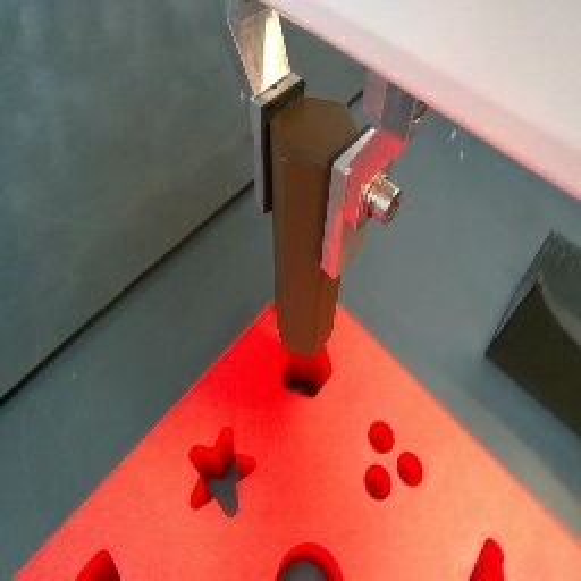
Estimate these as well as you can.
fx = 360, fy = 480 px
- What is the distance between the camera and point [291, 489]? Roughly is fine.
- roughly 8in
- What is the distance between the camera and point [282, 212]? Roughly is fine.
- roughly 5in
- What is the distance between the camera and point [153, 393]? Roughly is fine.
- roughly 11in
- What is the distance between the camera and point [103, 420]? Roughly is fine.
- roughly 10in
